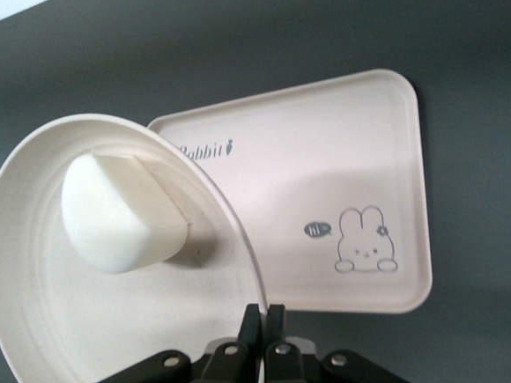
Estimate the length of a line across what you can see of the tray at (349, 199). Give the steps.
Actual size ≈ 22.4 cm
Edge pixels: (278, 90), (326, 311)
Size in the image = √((326 - 278)² + (311 - 90)²) = 226 px
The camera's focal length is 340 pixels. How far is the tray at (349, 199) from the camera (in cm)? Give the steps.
Distance from the camera = focal length × actual size / size in the image = 340 × 22.4 / 226 = 33.7 cm
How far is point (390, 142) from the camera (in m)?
0.30
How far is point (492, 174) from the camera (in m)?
0.28
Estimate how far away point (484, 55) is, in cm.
27.8
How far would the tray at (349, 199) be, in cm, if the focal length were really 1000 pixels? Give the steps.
Distance from the camera = focal length × actual size / size in the image = 1000 × 22.4 / 226 = 99.1 cm
